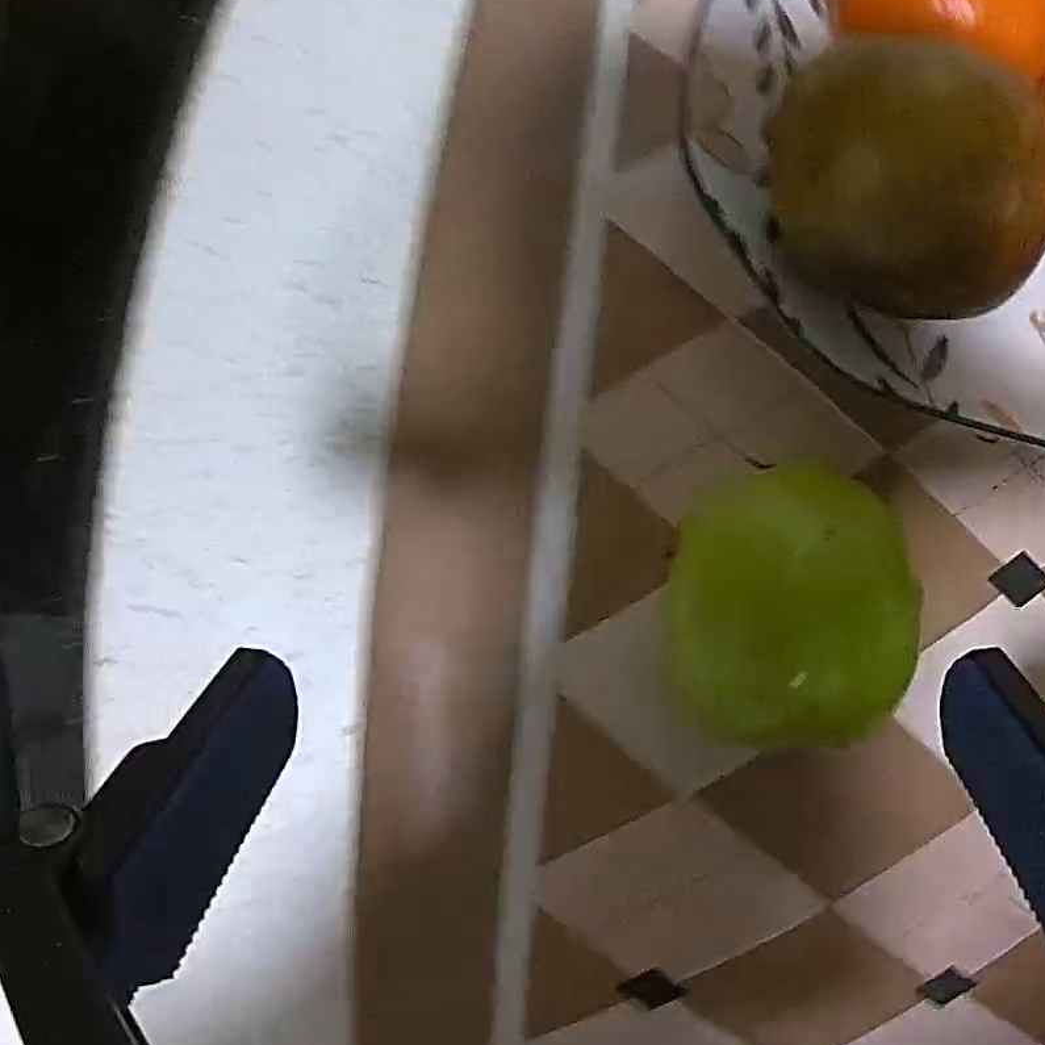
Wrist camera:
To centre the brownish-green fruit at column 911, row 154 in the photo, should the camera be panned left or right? Right.
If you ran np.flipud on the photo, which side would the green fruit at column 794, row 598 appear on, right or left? Right.
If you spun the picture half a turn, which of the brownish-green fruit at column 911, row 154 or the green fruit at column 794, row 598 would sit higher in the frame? The green fruit.
